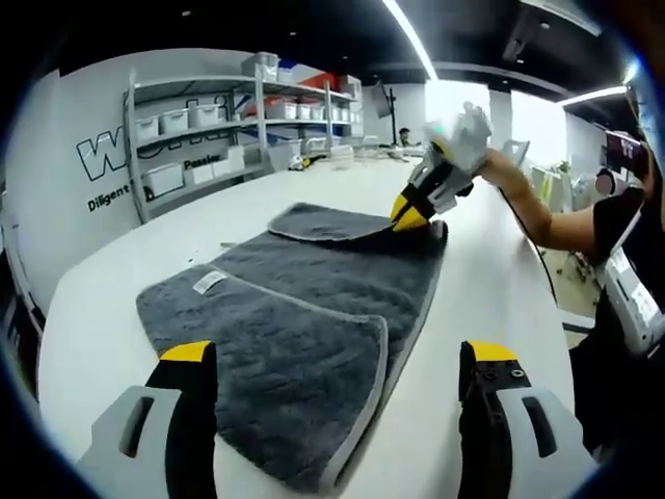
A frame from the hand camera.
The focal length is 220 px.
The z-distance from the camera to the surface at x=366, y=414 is 123 mm.
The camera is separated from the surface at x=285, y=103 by 2520 mm.
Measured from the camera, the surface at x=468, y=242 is 345 mm away.
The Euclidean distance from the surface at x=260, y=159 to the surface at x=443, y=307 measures 2921 mm.
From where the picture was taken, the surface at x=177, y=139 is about 1837 mm away.
